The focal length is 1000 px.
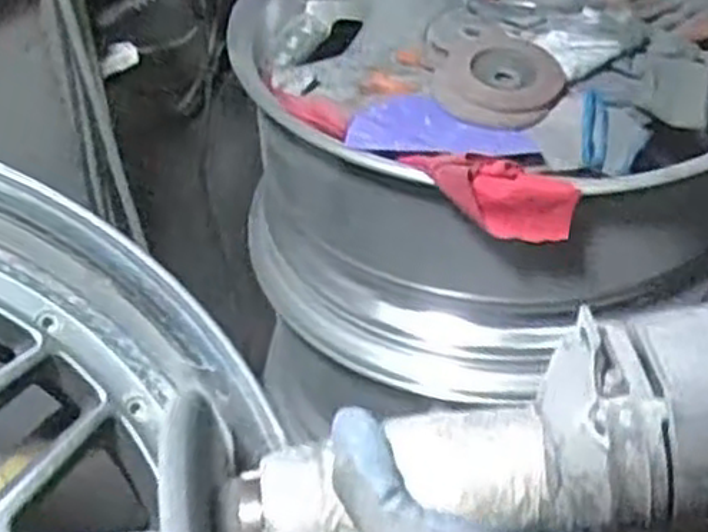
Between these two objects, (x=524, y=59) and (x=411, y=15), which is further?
(x=411, y=15)

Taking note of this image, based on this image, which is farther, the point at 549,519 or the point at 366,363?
the point at 366,363

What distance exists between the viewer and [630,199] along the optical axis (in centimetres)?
72.5

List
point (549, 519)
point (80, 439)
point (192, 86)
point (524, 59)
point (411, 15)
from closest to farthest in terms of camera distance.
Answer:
point (549, 519), point (80, 439), point (524, 59), point (411, 15), point (192, 86)

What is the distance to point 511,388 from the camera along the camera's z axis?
2.759 feet

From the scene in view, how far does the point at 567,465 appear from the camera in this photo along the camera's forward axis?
440 mm

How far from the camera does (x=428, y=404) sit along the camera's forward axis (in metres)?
0.868

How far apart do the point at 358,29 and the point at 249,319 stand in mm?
416

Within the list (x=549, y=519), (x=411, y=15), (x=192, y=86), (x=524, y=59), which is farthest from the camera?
(x=192, y=86)

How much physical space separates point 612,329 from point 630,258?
35.7cm

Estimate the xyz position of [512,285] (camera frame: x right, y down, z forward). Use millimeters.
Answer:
(127, 15, 788)

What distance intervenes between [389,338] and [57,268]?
36.2cm

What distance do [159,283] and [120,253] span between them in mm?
26

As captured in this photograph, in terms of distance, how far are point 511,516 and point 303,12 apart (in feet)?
2.156

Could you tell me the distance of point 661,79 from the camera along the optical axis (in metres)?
0.824

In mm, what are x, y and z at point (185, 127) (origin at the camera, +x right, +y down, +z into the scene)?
(-187, -154, 1126)

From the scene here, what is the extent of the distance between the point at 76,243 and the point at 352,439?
197 millimetres

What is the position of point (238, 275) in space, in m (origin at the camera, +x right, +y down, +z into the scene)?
(-0.139, 0.011, 1.219)

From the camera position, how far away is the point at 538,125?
0.759m

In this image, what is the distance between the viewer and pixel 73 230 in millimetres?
539

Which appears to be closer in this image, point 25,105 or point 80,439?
point 80,439

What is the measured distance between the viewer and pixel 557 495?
44.1 cm

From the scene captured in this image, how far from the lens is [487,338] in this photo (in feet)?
2.706
